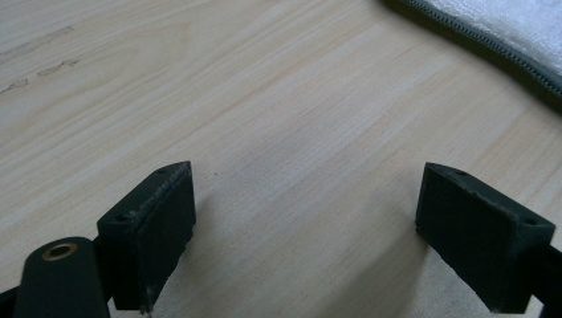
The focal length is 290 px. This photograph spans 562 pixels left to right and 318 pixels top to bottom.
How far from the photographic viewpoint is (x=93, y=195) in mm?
109

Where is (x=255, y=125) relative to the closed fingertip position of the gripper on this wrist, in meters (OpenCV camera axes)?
(-0.021, -0.021, 0.012)

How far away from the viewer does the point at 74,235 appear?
102 mm

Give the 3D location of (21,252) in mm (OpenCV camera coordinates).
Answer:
(-90, 33, 99)

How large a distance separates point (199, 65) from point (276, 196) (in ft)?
0.25

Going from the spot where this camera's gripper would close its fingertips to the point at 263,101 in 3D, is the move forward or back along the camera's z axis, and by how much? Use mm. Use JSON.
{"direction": "forward", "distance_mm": 18}

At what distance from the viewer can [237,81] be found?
0.14 metres

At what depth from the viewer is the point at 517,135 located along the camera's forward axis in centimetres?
12.2

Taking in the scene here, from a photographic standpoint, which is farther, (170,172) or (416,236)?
(416,236)

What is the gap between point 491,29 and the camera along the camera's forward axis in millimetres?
140

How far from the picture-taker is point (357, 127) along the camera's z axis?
12.4 centimetres

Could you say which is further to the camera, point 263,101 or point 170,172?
point 263,101

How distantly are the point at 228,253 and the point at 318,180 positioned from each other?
0.04 metres

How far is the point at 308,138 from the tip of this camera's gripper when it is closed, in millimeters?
17

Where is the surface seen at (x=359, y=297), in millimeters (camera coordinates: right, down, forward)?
(26, 46, 93)

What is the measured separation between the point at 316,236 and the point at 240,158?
0.04 m

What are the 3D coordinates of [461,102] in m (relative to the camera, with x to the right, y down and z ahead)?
(0.083, -0.025, 0.130)

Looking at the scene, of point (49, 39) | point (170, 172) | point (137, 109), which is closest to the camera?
point (170, 172)

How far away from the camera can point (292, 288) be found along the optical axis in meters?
0.10

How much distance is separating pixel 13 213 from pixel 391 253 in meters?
0.14

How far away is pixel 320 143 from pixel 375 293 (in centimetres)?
5.9

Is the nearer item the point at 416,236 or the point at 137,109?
the point at 416,236

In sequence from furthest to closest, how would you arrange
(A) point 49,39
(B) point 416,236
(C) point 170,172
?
(A) point 49,39 → (B) point 416,236 → (C) point 170,172

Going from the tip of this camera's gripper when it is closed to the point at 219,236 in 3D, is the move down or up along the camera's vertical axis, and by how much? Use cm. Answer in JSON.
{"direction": "down", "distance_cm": 2.1}

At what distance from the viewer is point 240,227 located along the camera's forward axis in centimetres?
10.4

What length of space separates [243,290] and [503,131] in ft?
0.41

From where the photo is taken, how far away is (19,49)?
14.5cm
